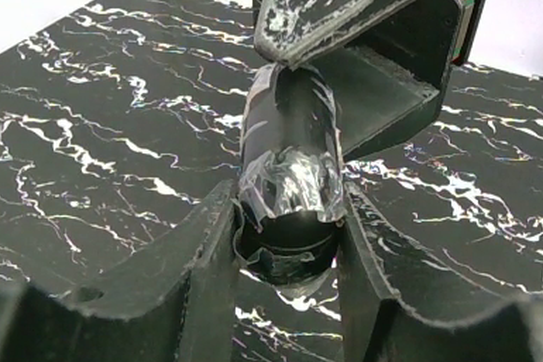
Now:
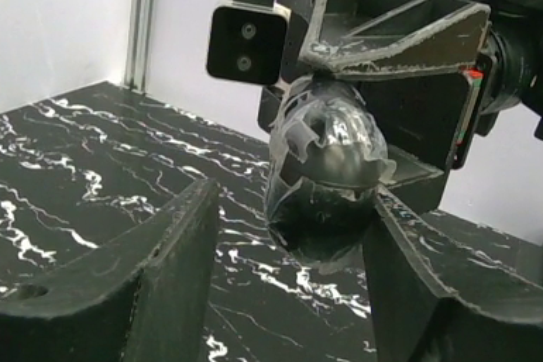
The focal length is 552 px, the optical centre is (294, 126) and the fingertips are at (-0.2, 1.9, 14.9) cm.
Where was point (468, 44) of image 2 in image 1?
out of view
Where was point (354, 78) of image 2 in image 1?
[317, 56]
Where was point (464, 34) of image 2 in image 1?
out of view
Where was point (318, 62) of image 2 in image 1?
[273, 55]
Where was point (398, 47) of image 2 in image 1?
out of view
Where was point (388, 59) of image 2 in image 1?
[356, 17]
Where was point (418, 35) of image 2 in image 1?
out of view
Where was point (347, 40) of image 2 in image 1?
out of view
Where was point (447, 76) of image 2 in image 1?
out of view
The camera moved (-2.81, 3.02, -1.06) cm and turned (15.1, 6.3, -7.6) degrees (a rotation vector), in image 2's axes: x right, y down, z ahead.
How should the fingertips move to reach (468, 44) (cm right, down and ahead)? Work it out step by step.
Same point in image 1: out of view, so can't triangulate
Depth ≈ 19.7 cm
Right of the camera = (x - centre x) × depth / focal length = (468 - 294) × 19.7 / 552 = 6.2 cm
Down from the camera = (y - centre y) × depth / focal length = (44 - 126) × 19.7 / 552 = -2.9 cm
Offset = (right, down, depth) - fingertips = (6.2, -2.9, 19.7) - (-0.2, 1.9, 14.9) = (6.4, -4.8, 4.8) cm
Between the fingers? no
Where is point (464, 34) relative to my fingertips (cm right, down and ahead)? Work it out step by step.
Same point in image 1: out of view, so can't triangulate
Depth ≈ 19.2 cm
Right of the camera = (x - centre x) × depth / focal length = (464 - 294) × 19.2 / 552 = 5.9 cm
Down from the camera = (y - centre y) × depth / focal length = (34 - 126) × 19.2 / 552 = -3.2 cm
Offset = (right, down, depth) - fingertips = (5.9, -3.2, 19.2) - (-0.2, 1.9, 14.9) = (6.1, -5.1, 4.3) cm
Between the fingers? no
